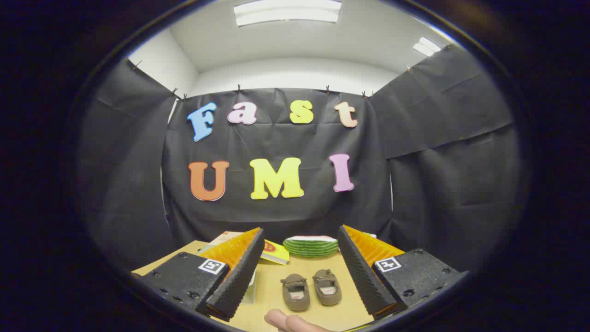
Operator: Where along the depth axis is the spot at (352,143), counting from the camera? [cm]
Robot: 108.1
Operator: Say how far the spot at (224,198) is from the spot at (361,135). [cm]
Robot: 116.9
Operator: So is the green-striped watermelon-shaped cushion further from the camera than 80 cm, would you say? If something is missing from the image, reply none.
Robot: no
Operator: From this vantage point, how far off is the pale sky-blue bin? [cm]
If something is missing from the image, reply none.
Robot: none
